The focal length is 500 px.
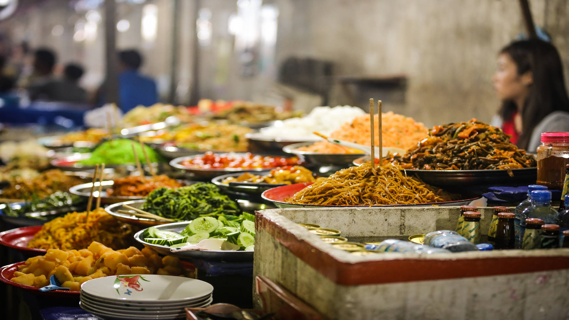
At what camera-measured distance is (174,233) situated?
89.4 inches

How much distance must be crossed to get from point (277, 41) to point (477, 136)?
10615mm

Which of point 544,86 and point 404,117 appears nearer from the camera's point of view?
point 404,117

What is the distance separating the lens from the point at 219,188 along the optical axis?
116 inches

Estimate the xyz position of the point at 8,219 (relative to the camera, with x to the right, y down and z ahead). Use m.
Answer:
(-1.72, 0.37, 3.14)

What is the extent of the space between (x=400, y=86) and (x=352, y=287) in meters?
6.73

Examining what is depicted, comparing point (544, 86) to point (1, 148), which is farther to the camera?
point (1, 148)

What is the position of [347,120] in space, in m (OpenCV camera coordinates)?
(0.53, -0.33, 4.22)

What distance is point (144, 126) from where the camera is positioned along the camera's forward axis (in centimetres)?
663

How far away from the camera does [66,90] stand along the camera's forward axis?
507 inches

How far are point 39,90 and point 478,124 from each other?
41.6ft

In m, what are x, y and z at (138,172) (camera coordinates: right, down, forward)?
(-1.21, 0.10, 4.17)

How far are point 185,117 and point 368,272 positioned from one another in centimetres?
682

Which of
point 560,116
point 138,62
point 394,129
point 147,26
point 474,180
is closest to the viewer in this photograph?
point 474,180

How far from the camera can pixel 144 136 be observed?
591 cm

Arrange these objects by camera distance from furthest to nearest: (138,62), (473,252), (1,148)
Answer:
(138,62) → (1,148) → (473,252)

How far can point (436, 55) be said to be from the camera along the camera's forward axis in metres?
6.80

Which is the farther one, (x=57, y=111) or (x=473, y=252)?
(x=57, y=111)

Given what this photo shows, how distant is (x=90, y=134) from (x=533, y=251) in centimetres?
661

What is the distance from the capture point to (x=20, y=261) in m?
2.70

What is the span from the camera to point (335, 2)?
9.73 meters

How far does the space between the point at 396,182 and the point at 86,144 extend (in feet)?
16.6

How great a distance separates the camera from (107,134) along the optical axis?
687 centimetres
